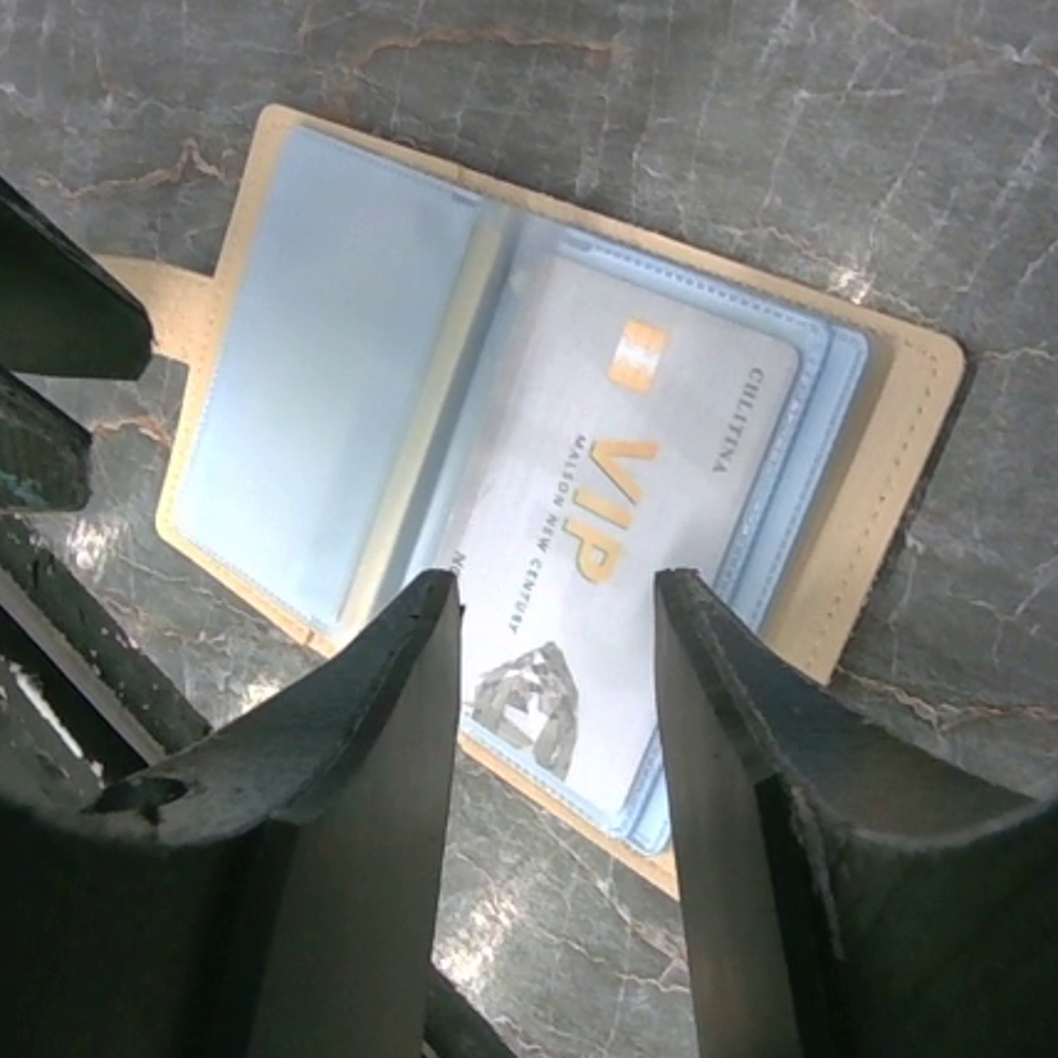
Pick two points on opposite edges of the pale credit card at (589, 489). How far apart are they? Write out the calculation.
True size: about 8.6 cm
Endpoints: (494, 735), (664, 298)
Size in the image = sqrt((664 - 494)^2 + (735 - 298)^2) = 469 px
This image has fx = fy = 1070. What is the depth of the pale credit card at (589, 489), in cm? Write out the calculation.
Distance from the camera = focal length * true size / size in the image = 1070 * 8.6 / 469 = 19.6 cm
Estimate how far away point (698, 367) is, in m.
0.18
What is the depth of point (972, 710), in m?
0.16
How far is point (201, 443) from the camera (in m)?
0.24
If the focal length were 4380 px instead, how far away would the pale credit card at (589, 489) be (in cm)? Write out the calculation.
Distance from the camera = focal length * true size / size in the image = 4380 * 8.6 / 469 = 80.3 cm
